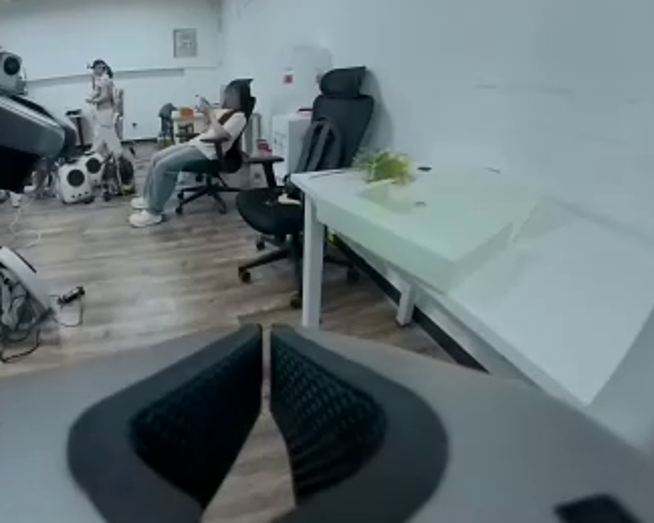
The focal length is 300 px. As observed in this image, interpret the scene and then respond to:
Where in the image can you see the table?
(574, 297)

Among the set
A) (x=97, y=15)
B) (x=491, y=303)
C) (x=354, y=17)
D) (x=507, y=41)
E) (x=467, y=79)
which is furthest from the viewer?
(x=97, y=15)

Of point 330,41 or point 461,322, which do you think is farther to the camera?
point 330,41

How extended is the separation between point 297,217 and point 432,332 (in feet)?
2.700

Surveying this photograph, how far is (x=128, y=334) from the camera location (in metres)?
1.254

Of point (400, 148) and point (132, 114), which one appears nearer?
point (400, 148)

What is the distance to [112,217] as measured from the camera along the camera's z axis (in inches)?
88.15

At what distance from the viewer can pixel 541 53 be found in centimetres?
67.6

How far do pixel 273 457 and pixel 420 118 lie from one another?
1.389 m

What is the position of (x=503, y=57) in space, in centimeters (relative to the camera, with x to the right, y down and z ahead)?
(60.1, -60.6, 78.4)

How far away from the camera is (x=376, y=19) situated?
119.5cm

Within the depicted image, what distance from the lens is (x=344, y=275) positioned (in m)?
1.841

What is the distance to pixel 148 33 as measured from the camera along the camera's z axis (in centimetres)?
362.8

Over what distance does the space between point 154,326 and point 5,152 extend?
1349 millimetres

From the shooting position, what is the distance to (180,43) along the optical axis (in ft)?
13.068

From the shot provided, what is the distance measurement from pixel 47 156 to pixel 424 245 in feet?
1.575

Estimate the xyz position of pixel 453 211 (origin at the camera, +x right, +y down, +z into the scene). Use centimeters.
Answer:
(30.0, -10.9, 70.5)

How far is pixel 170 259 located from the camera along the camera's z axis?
183.0 centimetres
